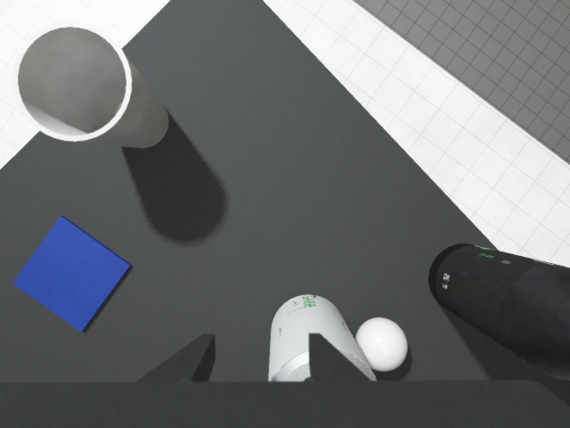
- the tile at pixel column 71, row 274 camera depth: 12.3 in
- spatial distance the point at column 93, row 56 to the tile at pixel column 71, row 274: 7.2 in
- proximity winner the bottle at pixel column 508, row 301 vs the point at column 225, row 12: The bottle at pixel column 508, row 301
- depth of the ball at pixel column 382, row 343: 11.1 in
